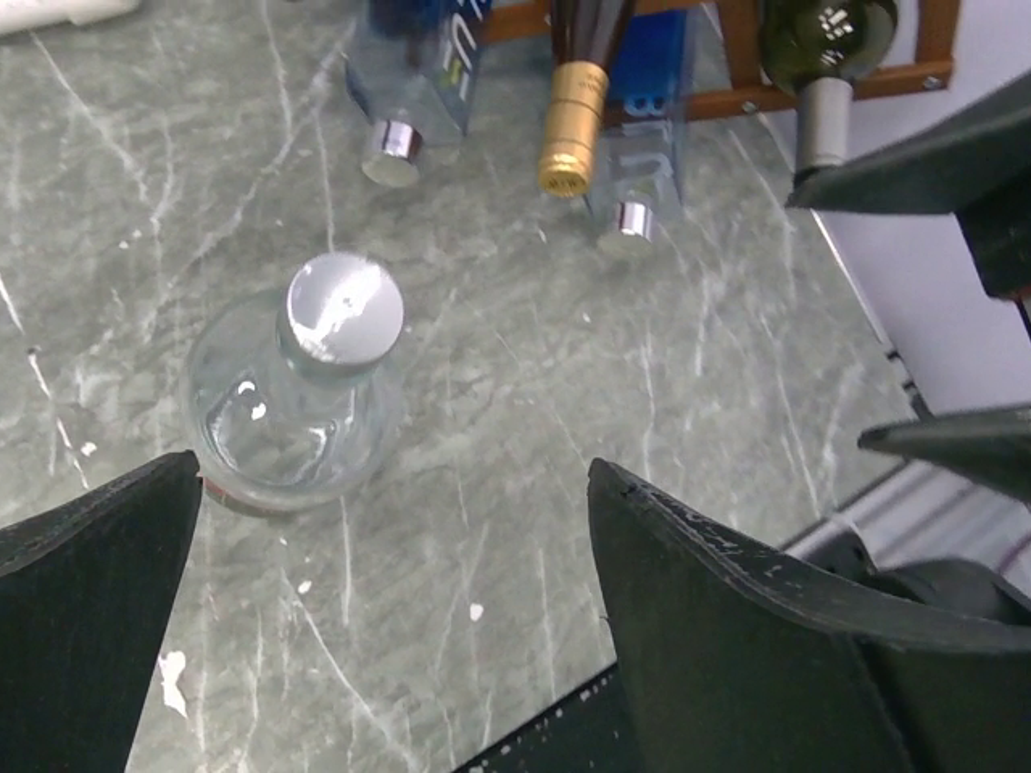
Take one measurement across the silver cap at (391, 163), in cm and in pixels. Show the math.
Actual size: about 3.6 cm
Endpoints: (386, 186), (402, 123)
Size in the image = sqrt((402 - 386)^2 + (186 - 123)^2) = 65 px
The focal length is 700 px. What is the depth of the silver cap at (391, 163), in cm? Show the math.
Distance from the camera = focal length * actual size / size in the image = 700 * 3.6 / 65 = 38.8 cm
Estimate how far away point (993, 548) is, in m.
0.57
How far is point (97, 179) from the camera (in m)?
0.42
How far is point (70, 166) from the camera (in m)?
0.41
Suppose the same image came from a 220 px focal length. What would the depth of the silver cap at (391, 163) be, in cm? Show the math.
Distance from the camera = focal length * actual size / size in the image = 220 * 3.6 / 65 = 12.2 cm
